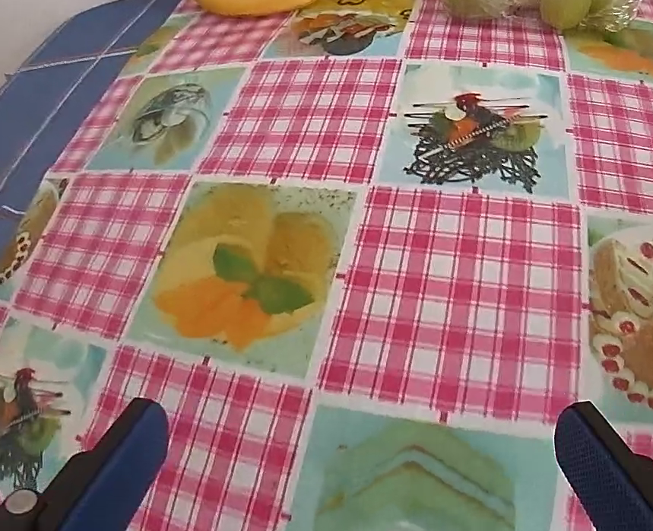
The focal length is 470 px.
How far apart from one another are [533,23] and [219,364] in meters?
0.345

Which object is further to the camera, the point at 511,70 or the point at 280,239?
the point at 511,70

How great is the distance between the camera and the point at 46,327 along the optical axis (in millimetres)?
267

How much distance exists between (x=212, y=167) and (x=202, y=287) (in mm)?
92

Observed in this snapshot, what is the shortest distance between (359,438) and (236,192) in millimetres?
168

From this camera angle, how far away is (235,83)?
0.348m

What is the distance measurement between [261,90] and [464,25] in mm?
174

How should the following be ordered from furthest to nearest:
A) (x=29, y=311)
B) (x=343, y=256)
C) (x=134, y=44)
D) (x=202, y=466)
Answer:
(x=134, y=44)
(x=29, y=311)
(x=343, y=256)
(x=202, y=466)

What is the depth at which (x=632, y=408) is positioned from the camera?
0.562ft

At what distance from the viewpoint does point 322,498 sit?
0.184m

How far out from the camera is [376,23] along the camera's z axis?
356 millimetres

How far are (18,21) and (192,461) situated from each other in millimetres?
819

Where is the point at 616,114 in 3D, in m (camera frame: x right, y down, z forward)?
(0.192, -0.102, 0.256)

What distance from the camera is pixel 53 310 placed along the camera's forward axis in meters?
0.273

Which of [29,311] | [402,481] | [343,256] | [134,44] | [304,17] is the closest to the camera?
[402,481]

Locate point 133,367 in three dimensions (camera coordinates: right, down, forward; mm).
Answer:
(-107, 56, 238)

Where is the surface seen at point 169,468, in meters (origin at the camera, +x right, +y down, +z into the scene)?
(-0.078, 0.099, 0.204)

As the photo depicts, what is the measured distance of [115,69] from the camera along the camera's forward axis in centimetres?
42.3

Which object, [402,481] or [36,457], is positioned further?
[36,457]

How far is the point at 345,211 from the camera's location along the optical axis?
0.858 feet

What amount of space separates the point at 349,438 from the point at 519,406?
0.252 ft

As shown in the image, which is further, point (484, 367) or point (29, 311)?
point (29, 311)

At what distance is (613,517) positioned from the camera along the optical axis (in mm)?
71
